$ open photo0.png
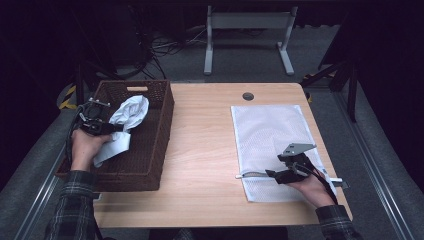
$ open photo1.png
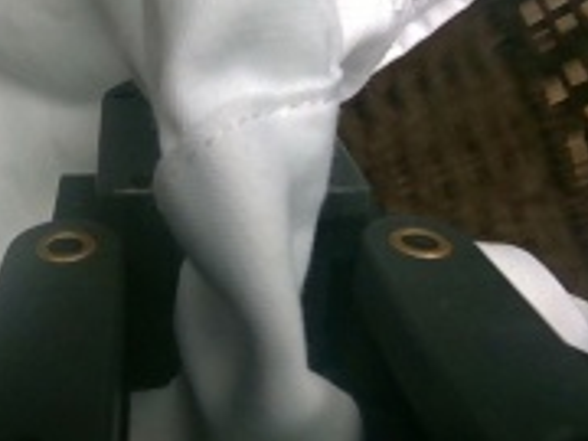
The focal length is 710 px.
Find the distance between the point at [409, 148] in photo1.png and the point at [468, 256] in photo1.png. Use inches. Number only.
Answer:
5.9
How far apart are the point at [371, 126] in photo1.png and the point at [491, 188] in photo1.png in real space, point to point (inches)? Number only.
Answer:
1.6
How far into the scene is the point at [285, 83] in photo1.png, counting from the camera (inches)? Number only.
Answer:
3.0
